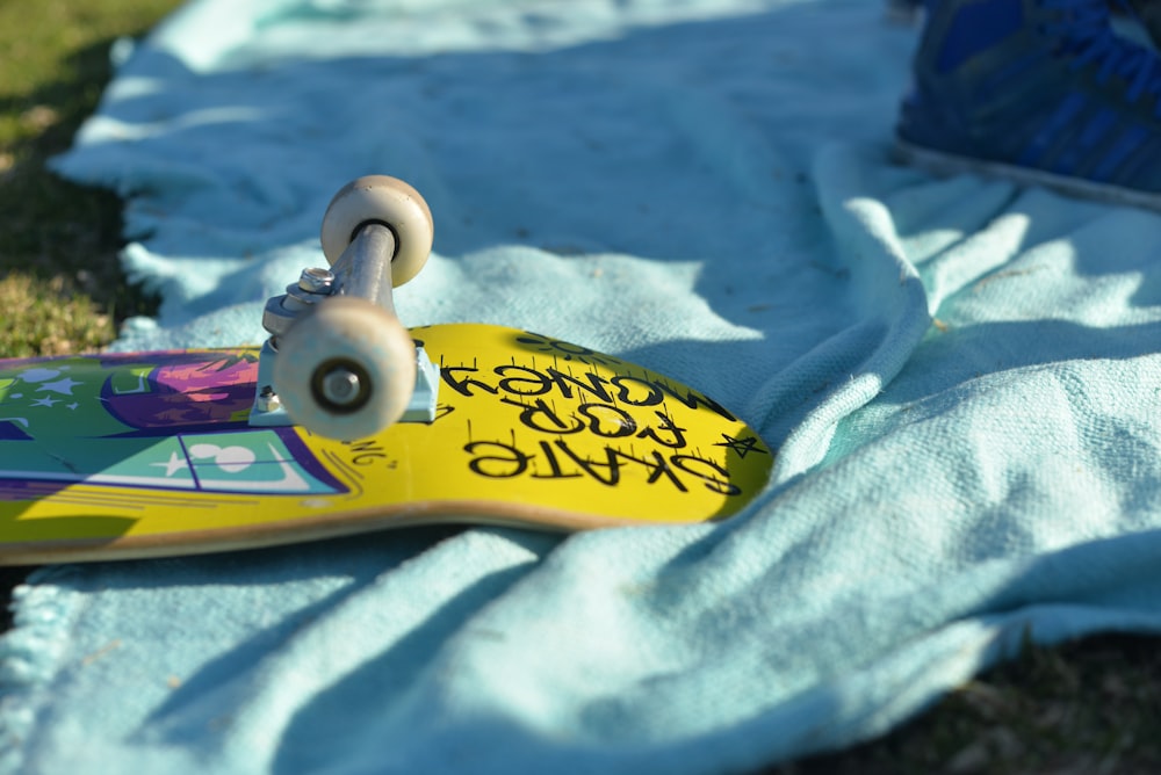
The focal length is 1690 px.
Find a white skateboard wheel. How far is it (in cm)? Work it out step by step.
Position in the image: (346, 369)
Endpoints: (293, 420), (397, 319)
Apparent span = sqrt((397 - 293)^2 + (420 - 319)^2) = 145 px
Real span ≈ 5.5 cm
Depth = focal length * real span / apparent span = 1690 * 5.5 / 145 = 64.1 cm
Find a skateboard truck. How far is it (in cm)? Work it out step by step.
Position in the image: (352, 321)
Endpoints: (322, 433), (391, 178)
Apparent span = sqrt((391 - 322)^2 + (433 - 178)^2) = 264 px
Real span ≈ 10.3 cm
Depth = focal length * real span / apparent span = 1690 * 10.3 / 264 = 65.9 cm
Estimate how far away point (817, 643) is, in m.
0.633
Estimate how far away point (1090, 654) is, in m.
0.664
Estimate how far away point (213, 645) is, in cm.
67.0
